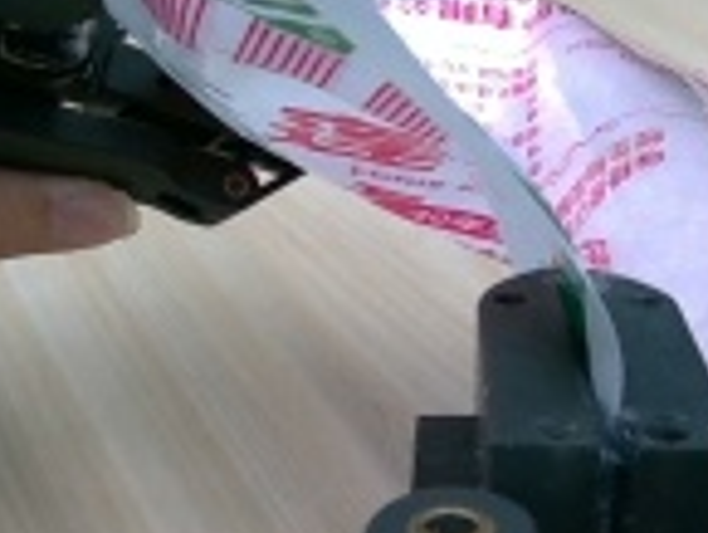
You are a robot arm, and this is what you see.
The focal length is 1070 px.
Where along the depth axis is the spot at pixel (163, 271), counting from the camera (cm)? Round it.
37 centimetres.
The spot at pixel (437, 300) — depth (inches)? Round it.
14 inches.
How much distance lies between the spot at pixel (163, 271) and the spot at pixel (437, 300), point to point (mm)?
95 millimetres.
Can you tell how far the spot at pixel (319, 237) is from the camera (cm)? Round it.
39 centimetres.
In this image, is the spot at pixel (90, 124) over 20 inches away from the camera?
No.
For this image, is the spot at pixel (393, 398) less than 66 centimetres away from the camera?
Yes.
